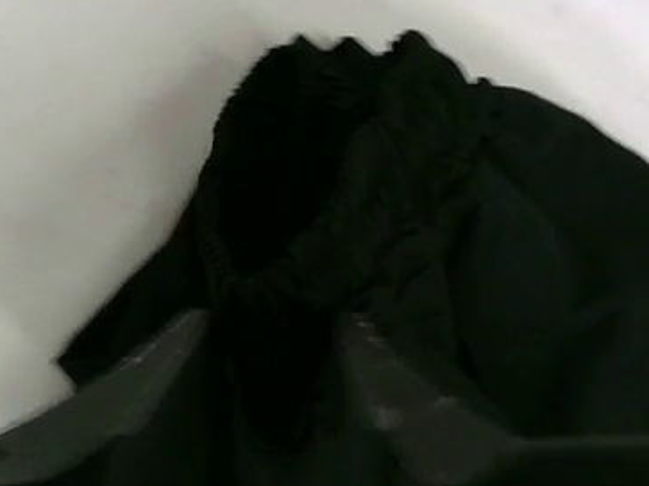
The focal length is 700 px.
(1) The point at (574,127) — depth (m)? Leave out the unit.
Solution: 0.306
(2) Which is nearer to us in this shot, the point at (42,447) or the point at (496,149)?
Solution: point at (42,447)
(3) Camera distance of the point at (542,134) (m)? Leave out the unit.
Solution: 0.299
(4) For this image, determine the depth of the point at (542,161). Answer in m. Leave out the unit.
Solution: 0.298
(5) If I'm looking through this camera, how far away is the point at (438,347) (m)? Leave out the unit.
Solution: 0.234
